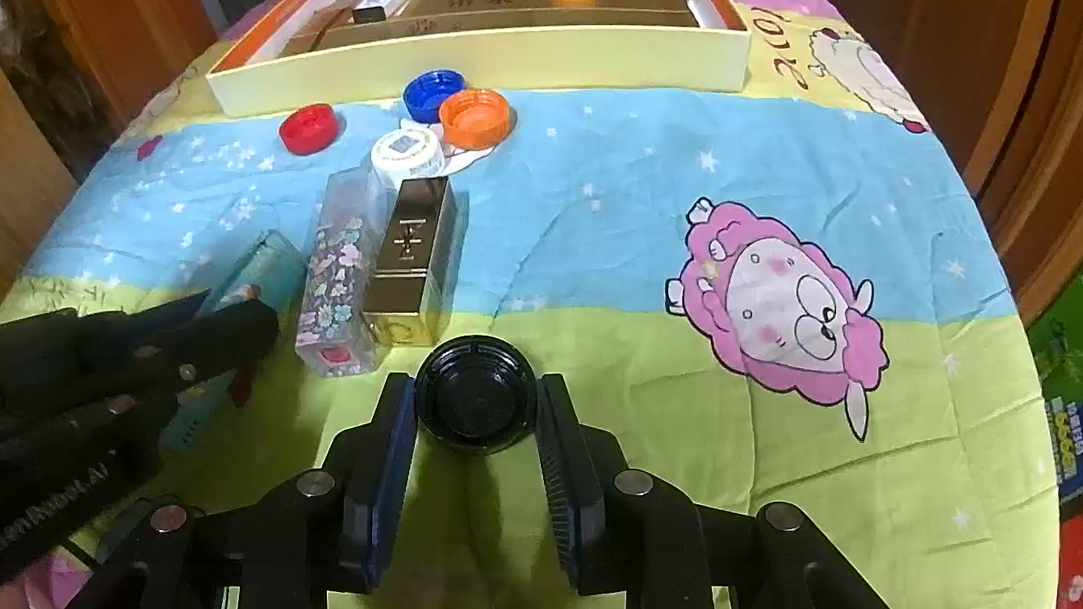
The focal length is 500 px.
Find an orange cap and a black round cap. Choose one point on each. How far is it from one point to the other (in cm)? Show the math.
Orange cap: at (477, 115), depth ≈ 21.3 cm
Black round cap: at (477, 389), depth ≈ 11.9 cm
Gap in the image plane ≈ 9.5 cm
Depth gap = 21.3 − 11.9 = 9.4 cm
Straight-line distance = √(gap in the image plane² + depth gap²) = √(9.5² + 9.4²) = 13.4 cm
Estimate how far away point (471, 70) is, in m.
0.23
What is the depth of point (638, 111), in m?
0.21
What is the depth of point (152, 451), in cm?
8.4
